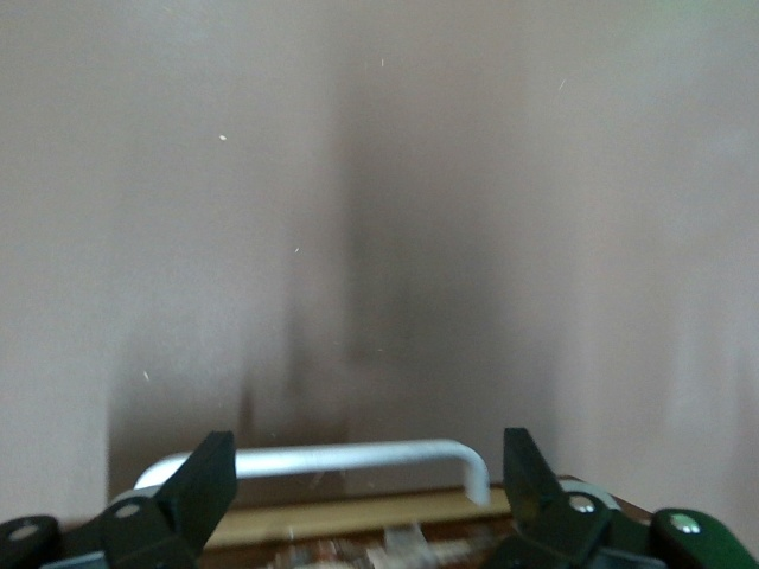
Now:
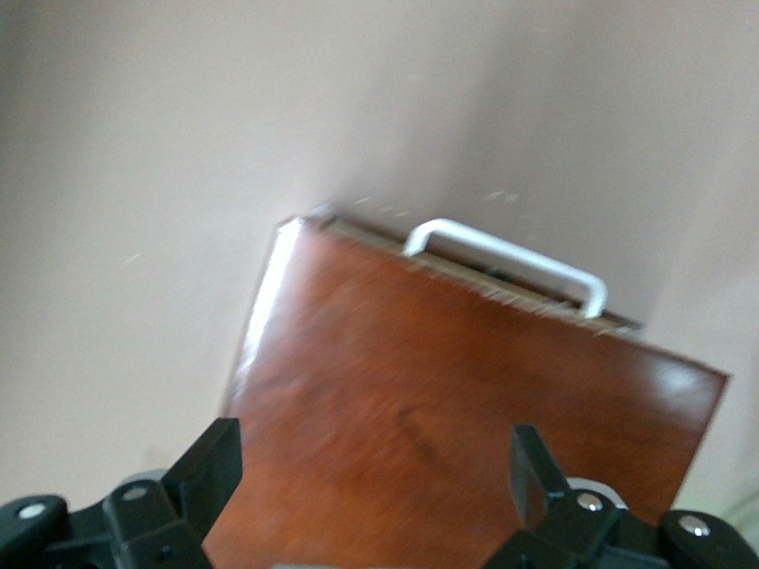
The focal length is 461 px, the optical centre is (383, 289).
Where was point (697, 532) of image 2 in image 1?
on the gripper
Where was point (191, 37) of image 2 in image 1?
out of view
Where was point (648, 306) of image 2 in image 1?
hidden
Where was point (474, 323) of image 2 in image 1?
out of view
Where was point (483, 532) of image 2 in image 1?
out of view
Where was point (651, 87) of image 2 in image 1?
[463, 269]
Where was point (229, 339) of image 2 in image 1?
out of view
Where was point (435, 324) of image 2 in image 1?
out of view
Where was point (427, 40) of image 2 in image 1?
[149, 324]
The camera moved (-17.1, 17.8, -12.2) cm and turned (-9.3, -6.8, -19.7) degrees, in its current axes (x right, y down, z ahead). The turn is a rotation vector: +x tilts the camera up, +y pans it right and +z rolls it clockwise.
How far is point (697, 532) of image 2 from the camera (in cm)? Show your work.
Match in image 1: it moves with the camera, so can't triangulate
Depth by eye ≈ 9.1 cm
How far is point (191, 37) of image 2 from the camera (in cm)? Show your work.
Match in image 1: out of view, so can't triangulate
Depth by eye ≈ 46.0 cm
